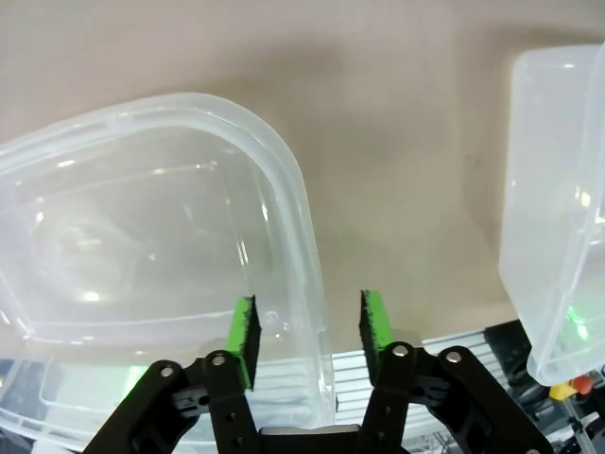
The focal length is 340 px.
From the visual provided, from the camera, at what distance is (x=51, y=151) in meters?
0.17

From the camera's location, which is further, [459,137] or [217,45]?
[459,137]

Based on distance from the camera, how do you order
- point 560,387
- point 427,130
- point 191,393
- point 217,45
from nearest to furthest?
point 191,393, point 217,45, point 427,130, point 560,387

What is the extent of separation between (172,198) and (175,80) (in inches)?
2.67

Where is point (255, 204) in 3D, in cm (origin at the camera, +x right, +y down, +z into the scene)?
(-2.7, -1.7, 19.6)

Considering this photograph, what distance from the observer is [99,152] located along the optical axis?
0.17 m

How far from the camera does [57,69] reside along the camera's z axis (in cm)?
14.8

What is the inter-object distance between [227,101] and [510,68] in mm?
166

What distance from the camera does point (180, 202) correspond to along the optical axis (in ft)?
0.63

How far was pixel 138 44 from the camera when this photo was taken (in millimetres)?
149

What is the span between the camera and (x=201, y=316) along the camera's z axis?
234 millimetres

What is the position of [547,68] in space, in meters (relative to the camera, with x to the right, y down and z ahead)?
(0.155, -0.104, 0.159)

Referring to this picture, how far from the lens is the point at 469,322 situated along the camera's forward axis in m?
0.26

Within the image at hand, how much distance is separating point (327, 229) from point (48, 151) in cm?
18.7

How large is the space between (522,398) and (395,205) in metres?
0.61

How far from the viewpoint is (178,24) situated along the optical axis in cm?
14.5

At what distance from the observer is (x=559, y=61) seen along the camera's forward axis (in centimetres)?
15.5

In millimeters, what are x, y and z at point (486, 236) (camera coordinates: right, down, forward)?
(128, 2, 216)

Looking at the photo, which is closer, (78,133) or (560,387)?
(78,133)

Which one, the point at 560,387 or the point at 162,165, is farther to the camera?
the point at 560,387

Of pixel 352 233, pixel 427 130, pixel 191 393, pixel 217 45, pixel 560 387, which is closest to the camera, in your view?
pixel 191 393

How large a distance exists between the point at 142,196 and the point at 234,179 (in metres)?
0.06

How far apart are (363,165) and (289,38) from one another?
80 mm
